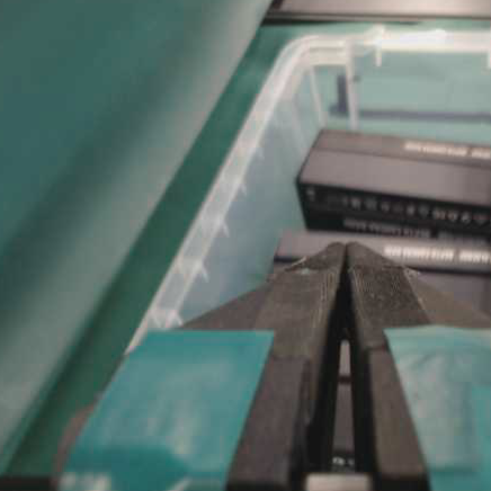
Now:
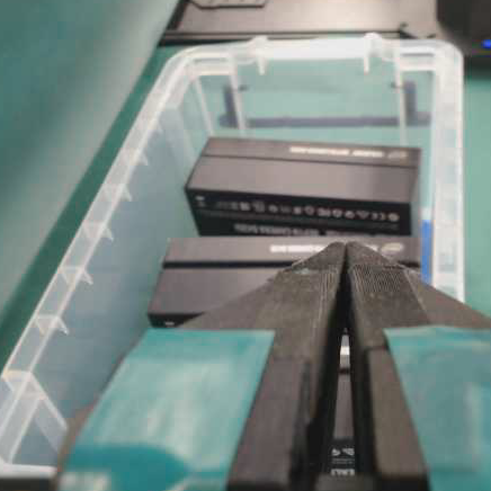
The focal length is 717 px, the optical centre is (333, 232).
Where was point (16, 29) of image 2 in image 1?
[129, 9]
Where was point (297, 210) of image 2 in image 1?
[411, 210]
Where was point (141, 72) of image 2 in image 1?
[244, 53]
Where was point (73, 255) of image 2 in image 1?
[191, 246]
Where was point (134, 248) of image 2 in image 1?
[246, 243]
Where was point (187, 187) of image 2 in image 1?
[298, 181]
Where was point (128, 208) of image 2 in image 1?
[244, 201]
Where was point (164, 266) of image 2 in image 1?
[275, 261]
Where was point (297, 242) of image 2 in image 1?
[409, 244]
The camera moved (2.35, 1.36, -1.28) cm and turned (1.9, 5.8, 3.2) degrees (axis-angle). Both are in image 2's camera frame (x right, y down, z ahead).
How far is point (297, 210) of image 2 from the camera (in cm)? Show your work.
Match in image 1: (411, 210)
Lens distortion: small
With the camera's turn undone = (411, 210) rotated by (-1.9, -5.8, -3.2) degrees = (337, 232)
Parallax in x = 337 - 297 = 40 px
Pixels from centre = 337 - 333 = 4 px
Depth = (focal length * move right - pixels from centre * move ahead) / parallax = (717 * 2.35 - 4 * (-1.28)) / 40 = (1684.95 - (-5.12)) / 40 = 1690.07 / 40 = 42.3 cm
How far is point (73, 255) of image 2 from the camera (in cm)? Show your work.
Match in image 1: (191, 246)
Lens distortion: small
With the camera's turn undone = (191, 246) rotated by (-1.9, -5.8, -3.2) degrees = (115, 281)
Parallax in x = 115 - 73 = 42 px
Pixels from centre = 115 - 333 = -218 px
Depth = (focal length * move right - pixels from centre * move ahead) / parallax = (717 * 2.35 - (-218) * (-1.28)) / 42 = (1684.95 - 279.04) / 42 = 1405.91 / 42 = 33.5 cm
